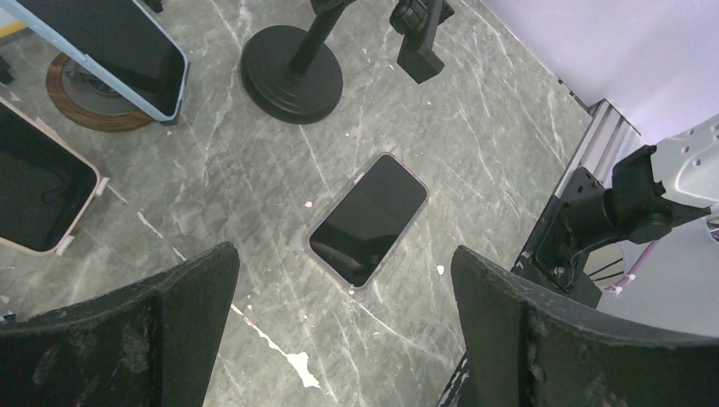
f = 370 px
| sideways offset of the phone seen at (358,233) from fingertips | right: 0.4cm |
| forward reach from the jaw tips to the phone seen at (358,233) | 12.7cm |
